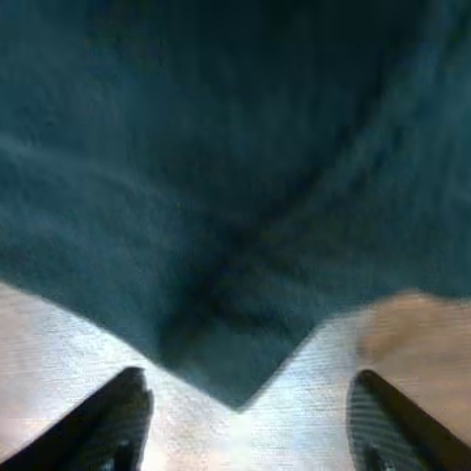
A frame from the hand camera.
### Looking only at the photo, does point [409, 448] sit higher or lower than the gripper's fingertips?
Lower.

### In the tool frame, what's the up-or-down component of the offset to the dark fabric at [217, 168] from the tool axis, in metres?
0.051 m up.

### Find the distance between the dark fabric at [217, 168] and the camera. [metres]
0.072 m.

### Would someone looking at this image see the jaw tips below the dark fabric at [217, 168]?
Yes.

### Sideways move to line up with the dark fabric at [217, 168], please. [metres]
0.005 m left.

